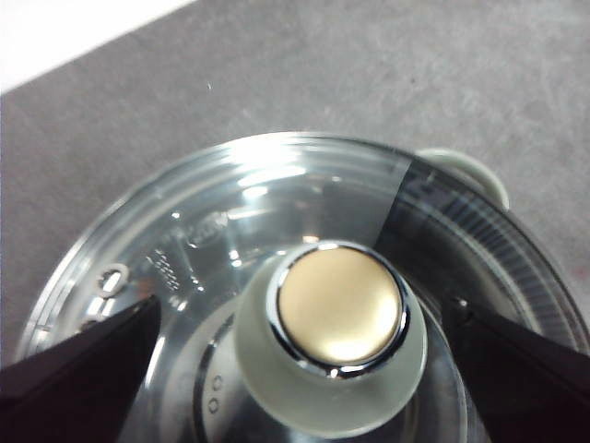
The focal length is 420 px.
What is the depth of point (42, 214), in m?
0.367
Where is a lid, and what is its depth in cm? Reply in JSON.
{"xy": [187, 239], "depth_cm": 22.8}
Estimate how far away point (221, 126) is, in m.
0.421
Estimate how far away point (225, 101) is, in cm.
44.0
